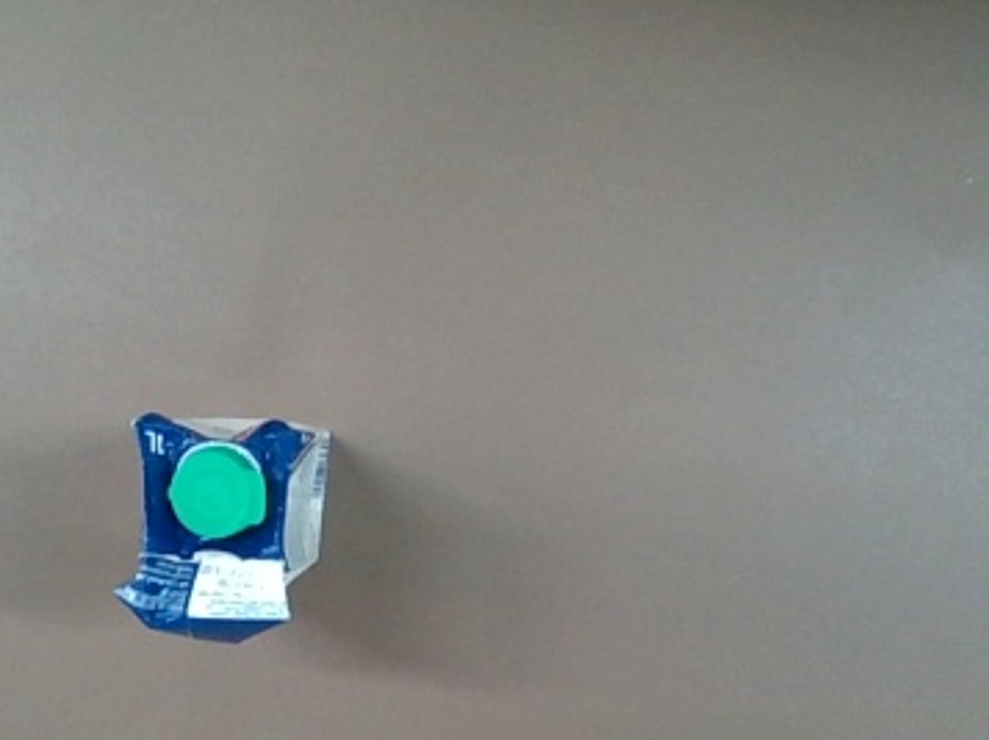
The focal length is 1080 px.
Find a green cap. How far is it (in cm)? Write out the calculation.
Location: (217, 489)
Edge pixels: (171, 504), (261, 474)
Span in pixels = sqrt((261 - 171)^2 + (504 - 474)^2) = 95 px
Physical span ≈ 3.4 cm
Depth = focal length * physical span / span in pixels = 1080 * 3.4 / 95 = 38.7 cm
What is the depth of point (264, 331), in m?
0.565
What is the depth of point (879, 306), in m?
0.559
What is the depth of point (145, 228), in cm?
56.1
